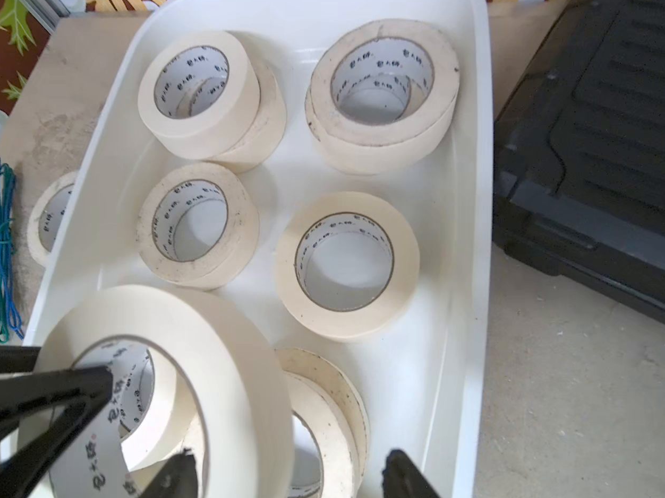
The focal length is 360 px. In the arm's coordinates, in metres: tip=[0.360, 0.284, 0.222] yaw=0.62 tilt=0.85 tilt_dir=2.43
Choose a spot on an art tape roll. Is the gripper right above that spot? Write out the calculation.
Art tape roll: pixel (341, 212)
Where the gripper would land: (343, 438)
Gap right in the image ≈ 0.003 m
Gap up in the image ≈ 0.163 m
Image right, in the arm's axes = (cos(yaw), sin(yaw)) = (cos(0.62), sin(0.62)) = (0.814, 0.581)
Image up, in the arm's axes = (-sin(yaw), cos(yaw)) = (-0.581, 0.814)
Move = gap right × image right + gap up × image up = 0.003 × (0.814, 0.581) + 0.163 × (-0.581, 0.814) = (-0.092, 0.134) m
New position = tip + move = (0.360, 0.284) + (-0.092, 0.134) = (0.268, 0.418) m
Length of the move = √((-0.092)² + 0.134²) = 0.163 m
Lined up (within 0.02 m)? 0.163 ≥ 0.02, so no
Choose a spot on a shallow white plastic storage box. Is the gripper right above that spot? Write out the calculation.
Shallow white plastic storage box: pixel (288, 11)
Where the gripper would land: (343, 438)
Gap right in the image ≈ -0.037 m
Gap up in the image ≈ 0.365 m
Image right, in the arm's axes = (cos(yaw), sin(yaw)) = (cos(0.62), sin(0.62)) = (0.814, 0.581)
Image up, in the arm's axes = (-sin(yaw), cos(yaw)) = (-0.581, 0.814)
Move = gap right × image right + gap up × image up = -0.037 × (0.814, 0.581) + 0.365 × (-0.581, 0.814) = (-0.242, 0.276) m
New position = tip + move = (0.360, 0.284) + (-0.242, 0.276) = (0.118, 0.560) m
Length of the move = √((-0.242)² + 0.276²) = 0.367 m
Lined up (within 0.02 m)? 0.367 ≥ 0.02, so no
